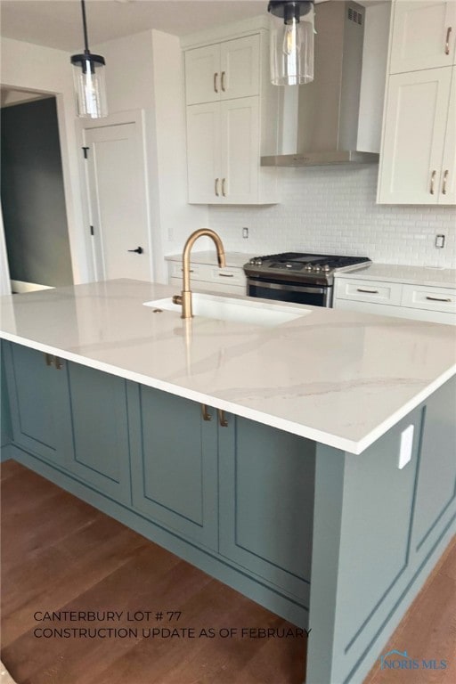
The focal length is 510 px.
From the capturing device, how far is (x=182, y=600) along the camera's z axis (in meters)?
1.88

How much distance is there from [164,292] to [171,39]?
2699 millimetres

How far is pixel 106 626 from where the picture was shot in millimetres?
1777

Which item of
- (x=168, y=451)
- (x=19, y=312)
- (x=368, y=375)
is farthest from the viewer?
(x=19, y=312)

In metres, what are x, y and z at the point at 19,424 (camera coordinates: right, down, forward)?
(-1.14, 0.45, 2.77)

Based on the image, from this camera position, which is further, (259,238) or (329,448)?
(259,238)

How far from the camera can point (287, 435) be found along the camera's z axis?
1573mm

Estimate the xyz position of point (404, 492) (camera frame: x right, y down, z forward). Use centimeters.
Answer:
(56, 48, 162)

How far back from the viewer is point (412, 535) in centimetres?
175

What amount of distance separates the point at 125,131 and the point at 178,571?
375cm

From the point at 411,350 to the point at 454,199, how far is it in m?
1.98

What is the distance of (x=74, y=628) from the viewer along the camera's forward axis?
1.77 m

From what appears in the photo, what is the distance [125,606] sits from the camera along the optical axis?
1865 mm

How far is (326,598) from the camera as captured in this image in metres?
1.33

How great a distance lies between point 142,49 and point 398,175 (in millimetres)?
2370

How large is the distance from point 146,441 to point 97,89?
4.86 feet

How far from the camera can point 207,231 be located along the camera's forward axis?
2.11 meters

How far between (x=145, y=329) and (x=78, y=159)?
3.48 metres

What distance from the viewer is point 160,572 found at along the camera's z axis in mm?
2025

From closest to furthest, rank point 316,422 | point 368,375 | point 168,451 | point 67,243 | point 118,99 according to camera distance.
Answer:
point 316,422
point 368,375
point 168,451
point 118,99
point 67,243

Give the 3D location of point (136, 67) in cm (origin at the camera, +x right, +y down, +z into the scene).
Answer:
(-77, -230, 427)

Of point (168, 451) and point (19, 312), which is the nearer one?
point (168, 451)

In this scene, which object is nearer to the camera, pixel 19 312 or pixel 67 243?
pixel 19 312
